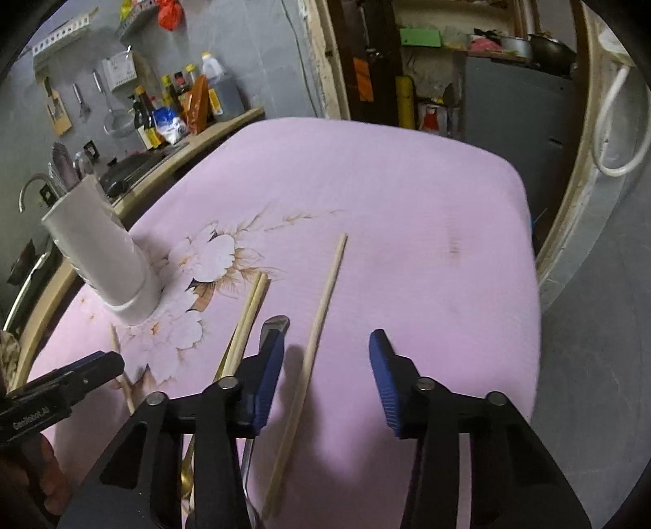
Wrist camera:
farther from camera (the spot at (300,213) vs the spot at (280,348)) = spot at (300,213)
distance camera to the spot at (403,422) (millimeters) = 64
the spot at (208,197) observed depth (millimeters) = 282
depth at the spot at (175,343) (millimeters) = 161
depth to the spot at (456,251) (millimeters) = 158
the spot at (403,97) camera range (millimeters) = 1178
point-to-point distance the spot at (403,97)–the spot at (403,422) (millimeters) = 1623
